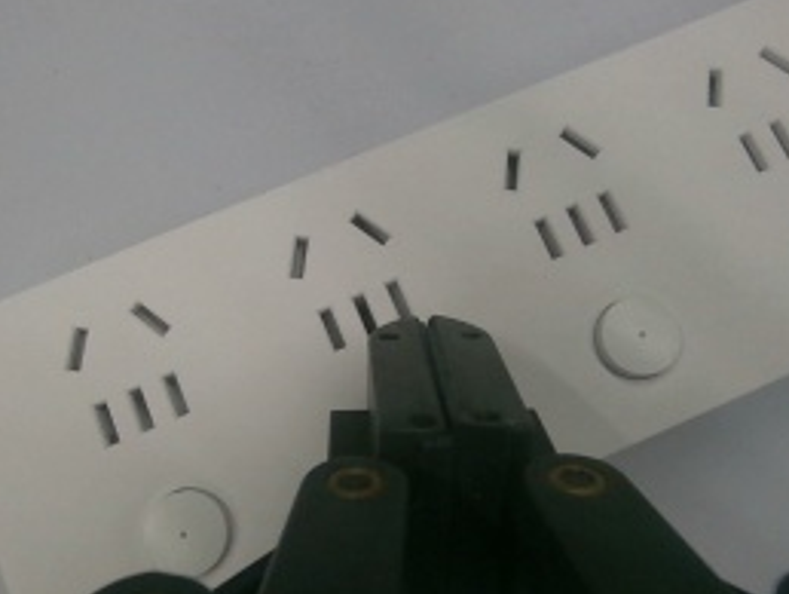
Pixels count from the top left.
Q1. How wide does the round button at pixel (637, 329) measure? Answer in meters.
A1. 0.014 m

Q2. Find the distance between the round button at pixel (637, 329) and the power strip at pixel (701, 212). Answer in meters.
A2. 0.026 m

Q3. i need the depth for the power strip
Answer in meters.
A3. 0.120 m

